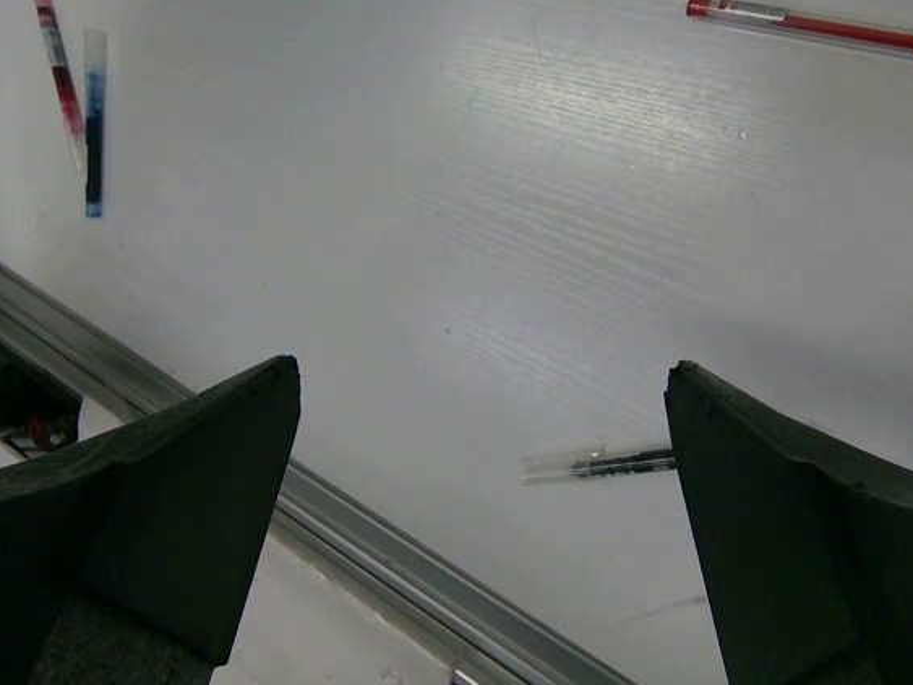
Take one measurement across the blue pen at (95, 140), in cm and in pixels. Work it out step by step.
Actual size ≈ 14.0 cm
Edge pixels: (95, 30), (95, 216)
Apparent size = 216 - 30 = 186 px
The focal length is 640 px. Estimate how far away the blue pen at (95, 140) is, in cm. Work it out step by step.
Depth = focal length × actual size / apparent size = 640 × 14.0 / 186 = 48.2 cm
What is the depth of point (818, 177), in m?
0.242
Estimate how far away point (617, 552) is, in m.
0.314
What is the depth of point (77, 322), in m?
0.552
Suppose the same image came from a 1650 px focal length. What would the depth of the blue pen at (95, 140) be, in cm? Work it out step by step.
Depth = focal length × actual size / apparent size = 1650 × 14.0 / 186 = 124.2 cm
